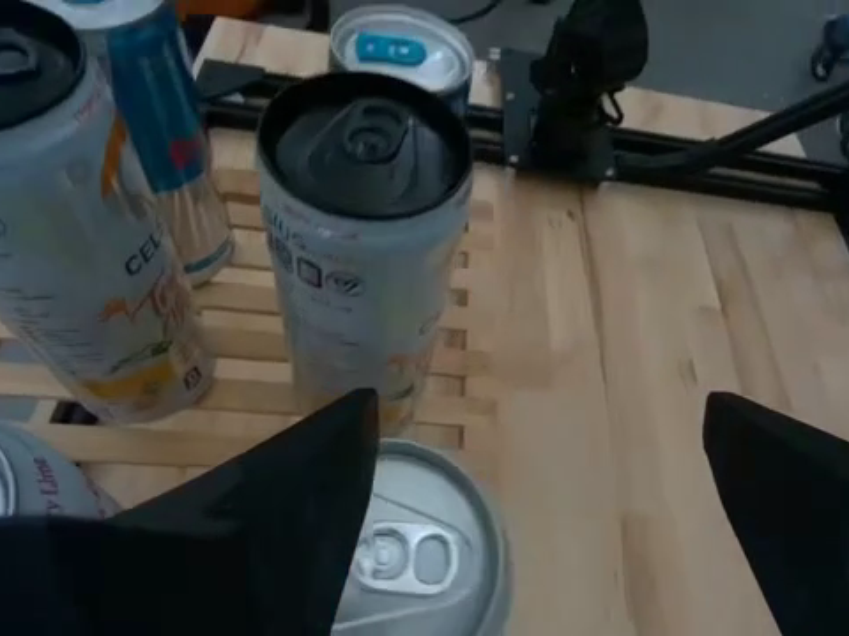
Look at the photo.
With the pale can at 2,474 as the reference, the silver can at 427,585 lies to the right in the picture.
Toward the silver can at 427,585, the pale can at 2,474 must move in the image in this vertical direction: down.
